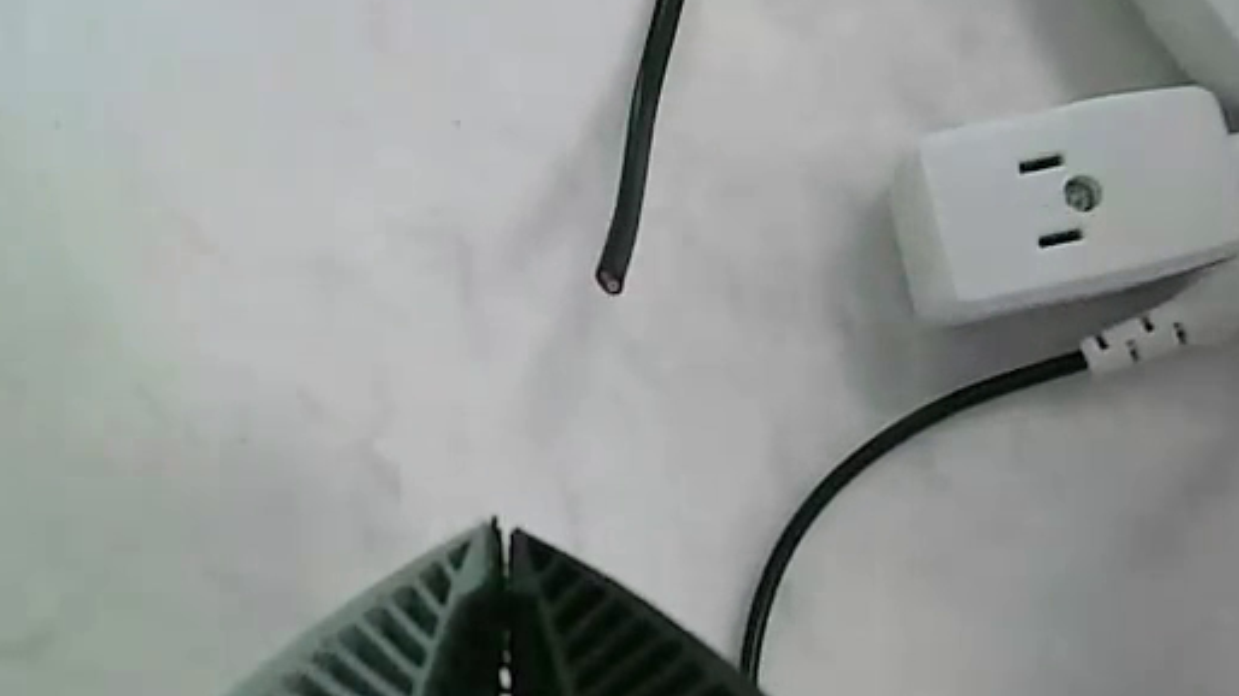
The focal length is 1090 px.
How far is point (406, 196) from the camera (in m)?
0.205
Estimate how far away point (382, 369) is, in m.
0.202
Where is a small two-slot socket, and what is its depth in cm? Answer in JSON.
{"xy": [1044, 162], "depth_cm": 16.9}
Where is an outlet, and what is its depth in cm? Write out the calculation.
Location: (1105, 193)
Edges: (1069, 107), (1109, 291)
Apparent size = √((1109 - 1069)² + (291 - 107)²) = 188 px
Actual size ≈ 2.9 cm
Distance from the camera = focal length · actual size / apparent size = 1090 · 2.9 / 188 = 16.8 cm
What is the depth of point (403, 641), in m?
0.108
